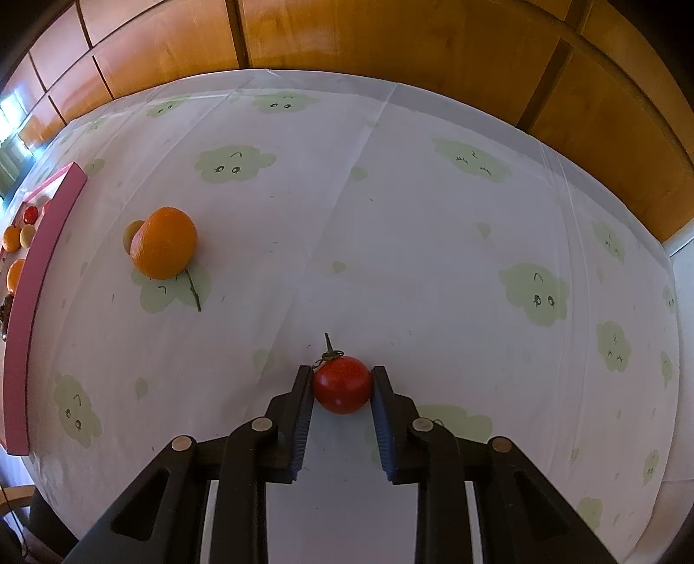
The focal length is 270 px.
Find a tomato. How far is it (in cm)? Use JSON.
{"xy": [342, 384], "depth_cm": 10.1}
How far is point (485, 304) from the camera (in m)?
0.136
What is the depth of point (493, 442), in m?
0.065
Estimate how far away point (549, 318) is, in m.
0.134
